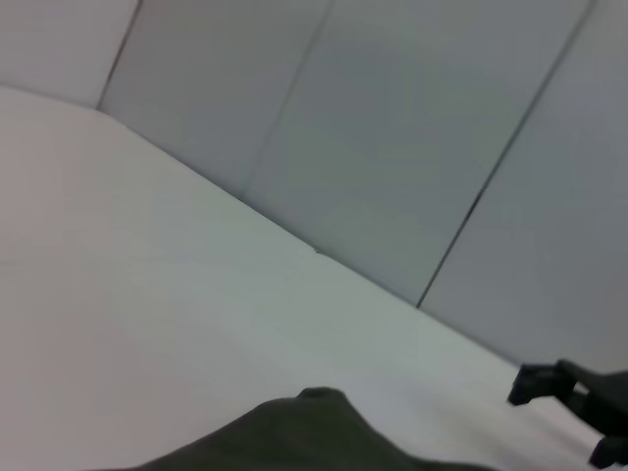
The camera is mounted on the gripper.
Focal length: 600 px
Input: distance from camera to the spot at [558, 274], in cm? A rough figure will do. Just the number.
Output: 83
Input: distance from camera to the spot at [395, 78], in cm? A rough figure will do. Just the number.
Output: 93
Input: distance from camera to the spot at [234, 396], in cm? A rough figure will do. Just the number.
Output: 45
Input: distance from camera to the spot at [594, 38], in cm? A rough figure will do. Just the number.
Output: 80
